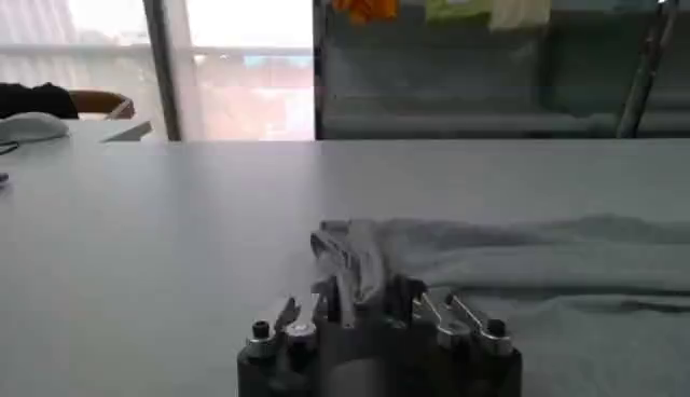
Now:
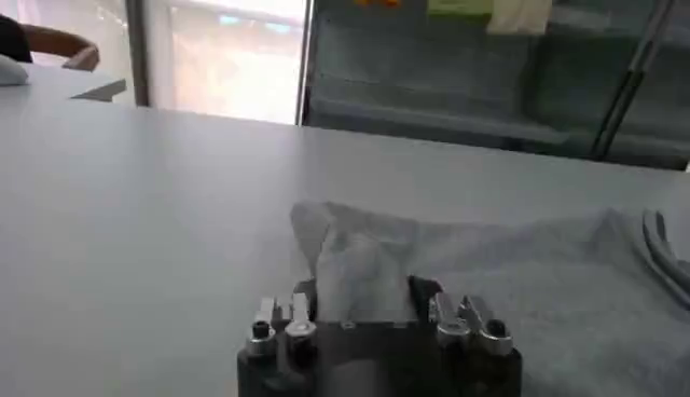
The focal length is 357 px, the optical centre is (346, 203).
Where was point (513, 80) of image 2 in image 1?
[527, 74]
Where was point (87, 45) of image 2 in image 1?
[123, 100]
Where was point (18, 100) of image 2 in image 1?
[60, 149]
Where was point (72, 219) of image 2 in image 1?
[98, 235]
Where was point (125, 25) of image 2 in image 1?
[153, 76]
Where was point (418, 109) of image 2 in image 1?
[430, 115]
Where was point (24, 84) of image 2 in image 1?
[65, 136]
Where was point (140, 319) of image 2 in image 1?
[149, 306]
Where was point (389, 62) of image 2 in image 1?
[398, 74]
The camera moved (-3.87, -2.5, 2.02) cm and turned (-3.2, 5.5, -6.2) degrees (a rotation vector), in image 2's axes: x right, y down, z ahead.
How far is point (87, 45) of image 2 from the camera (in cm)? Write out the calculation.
In image 1: (123, 100)
Lens distortion: small
Without the rotation = (123, 100) rotated by (3.2, -5.5, 6.2) degrees = (82, 42)
Shift in x = 82 - 87 = -5 px, too small to triangulate
Estimated depth ≈ 128.6 cm
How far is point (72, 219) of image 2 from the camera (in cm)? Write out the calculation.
In image 1: (98, 235)
Lens distortion: small
Without the rotation = (98, 235) rotated by (3.2, -5.5, 6.2) degrees = (43, 186)
Shift in y = 186 - 219 = -33 px
Pixels from centre = 186 - 203 = -17 px
Depth = (focal length × move down - pixels from centre × move ahead) / shift = (357 × (-2.5) - (-17) × 2.02) / (-33) = (-892.5 - (-34.34)) / (-33) = -858.16 / (-33) = 26.0 cm
